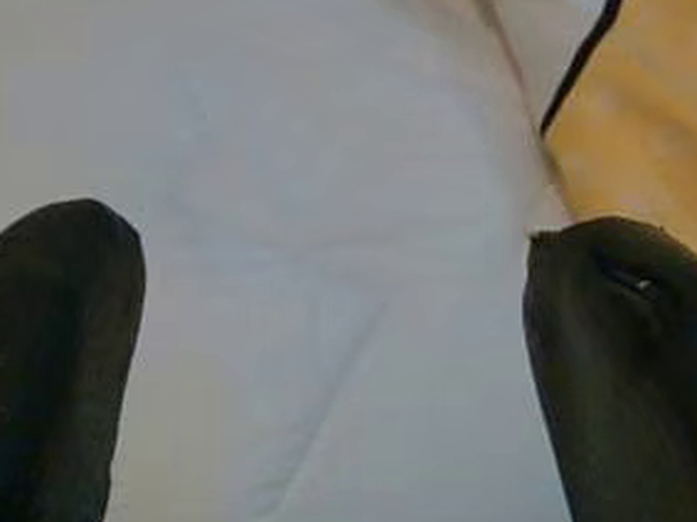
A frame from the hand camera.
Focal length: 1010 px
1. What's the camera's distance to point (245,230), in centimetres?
about 36.0 cm
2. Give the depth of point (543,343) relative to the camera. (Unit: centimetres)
about 10.4 cm
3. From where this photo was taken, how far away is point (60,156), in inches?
about 15.2 in
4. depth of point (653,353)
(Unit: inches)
about 3.1 in
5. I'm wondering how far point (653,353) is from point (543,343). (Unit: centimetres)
about 2.6 cm
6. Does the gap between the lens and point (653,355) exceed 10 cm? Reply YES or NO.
NO
